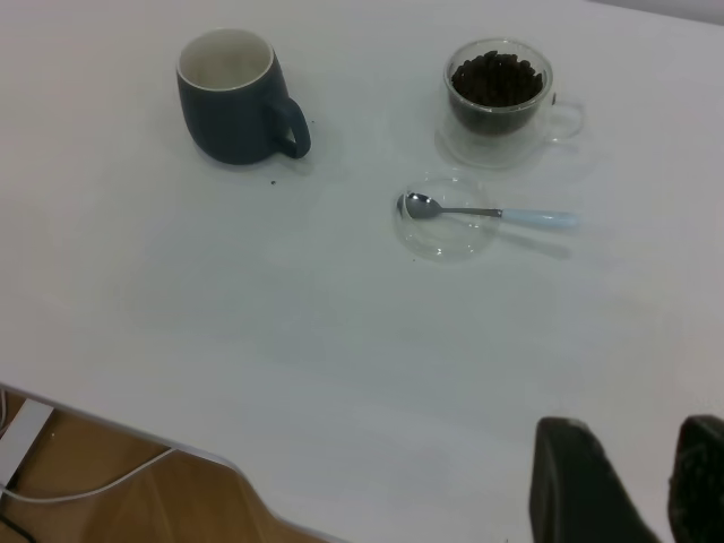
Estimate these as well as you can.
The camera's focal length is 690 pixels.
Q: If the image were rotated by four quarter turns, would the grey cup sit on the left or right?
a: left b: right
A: a
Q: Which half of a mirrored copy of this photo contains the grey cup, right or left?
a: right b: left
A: a
